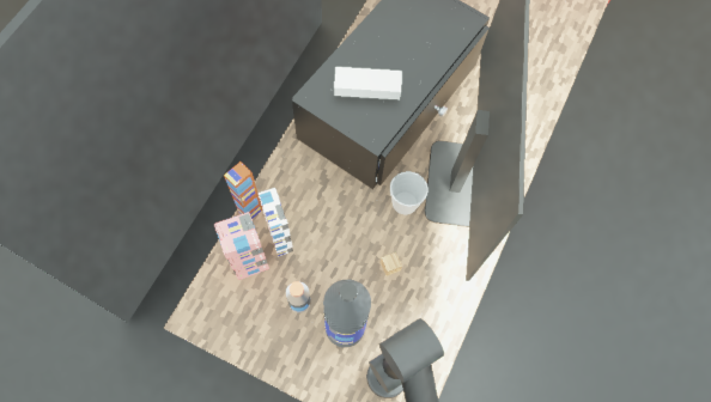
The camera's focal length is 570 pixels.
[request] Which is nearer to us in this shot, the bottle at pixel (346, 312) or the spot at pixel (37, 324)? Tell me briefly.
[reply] The bottle at pixel (346, 312).
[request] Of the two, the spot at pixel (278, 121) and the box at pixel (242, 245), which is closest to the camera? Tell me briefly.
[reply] The box at pixel (242, 245).
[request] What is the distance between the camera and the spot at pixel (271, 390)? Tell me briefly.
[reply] Depth: 1.84 m.
